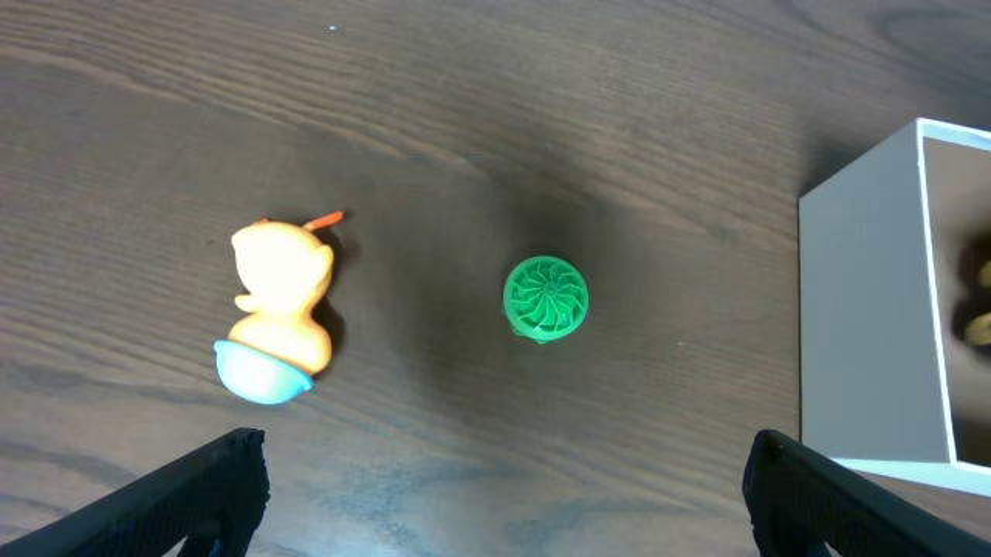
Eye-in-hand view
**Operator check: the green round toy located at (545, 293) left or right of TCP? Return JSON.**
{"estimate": "right"}

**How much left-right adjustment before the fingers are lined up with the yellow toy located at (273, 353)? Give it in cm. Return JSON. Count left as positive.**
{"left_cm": 12}

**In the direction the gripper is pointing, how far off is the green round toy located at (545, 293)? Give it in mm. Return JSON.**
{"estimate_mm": 196}

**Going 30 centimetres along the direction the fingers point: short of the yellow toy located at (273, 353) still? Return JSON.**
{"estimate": false}

